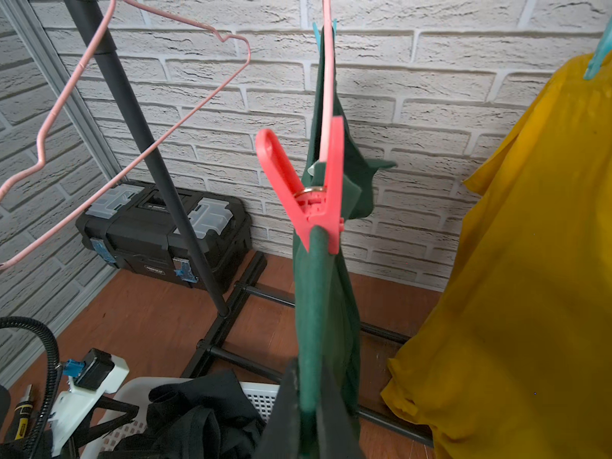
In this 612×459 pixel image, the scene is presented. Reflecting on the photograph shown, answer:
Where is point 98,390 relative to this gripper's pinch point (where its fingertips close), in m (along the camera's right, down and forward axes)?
(-0.247, 0.129, 0.215)

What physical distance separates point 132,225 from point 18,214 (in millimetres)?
252

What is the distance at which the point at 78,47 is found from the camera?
0.592 m

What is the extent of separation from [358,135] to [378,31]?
0.159 m

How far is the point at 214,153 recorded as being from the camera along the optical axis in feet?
2.114

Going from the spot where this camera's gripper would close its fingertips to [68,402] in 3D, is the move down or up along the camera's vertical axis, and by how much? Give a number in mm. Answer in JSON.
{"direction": "down", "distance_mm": 136}

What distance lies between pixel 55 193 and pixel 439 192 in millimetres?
949

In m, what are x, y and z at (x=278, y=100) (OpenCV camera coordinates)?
(-0.054, -0.234, 0.497)

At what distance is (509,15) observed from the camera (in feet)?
1.126

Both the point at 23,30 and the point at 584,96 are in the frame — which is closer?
the point at 584,96

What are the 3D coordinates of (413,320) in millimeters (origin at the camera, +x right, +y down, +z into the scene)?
(264, 208, 635)

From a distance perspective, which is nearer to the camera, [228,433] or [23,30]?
[228,433]

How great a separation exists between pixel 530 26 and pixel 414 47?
0.150 metres

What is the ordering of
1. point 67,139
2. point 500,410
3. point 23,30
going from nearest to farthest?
point 500,410 < point 23,30 < point 67,139

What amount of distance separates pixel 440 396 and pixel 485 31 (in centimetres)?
50.7

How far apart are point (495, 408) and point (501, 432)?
23 millimetres

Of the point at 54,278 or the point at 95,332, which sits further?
the point at 54,278

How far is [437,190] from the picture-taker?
0.538 metres

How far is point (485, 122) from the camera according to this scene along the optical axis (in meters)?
0.436

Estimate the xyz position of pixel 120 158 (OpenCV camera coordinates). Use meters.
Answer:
(-0.559, -0.199, 0.781)

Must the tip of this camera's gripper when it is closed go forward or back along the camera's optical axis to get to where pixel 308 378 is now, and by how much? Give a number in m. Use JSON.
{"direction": "back", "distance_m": 0.024}

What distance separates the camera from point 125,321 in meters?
0.667

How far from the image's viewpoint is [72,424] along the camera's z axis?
307mm

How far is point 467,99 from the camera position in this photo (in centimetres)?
41.9

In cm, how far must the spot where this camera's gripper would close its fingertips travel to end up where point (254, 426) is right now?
44.5

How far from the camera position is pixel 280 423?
0.210ft

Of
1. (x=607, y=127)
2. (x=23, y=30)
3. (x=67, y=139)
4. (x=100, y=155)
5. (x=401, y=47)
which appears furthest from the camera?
(x=100, y=155)
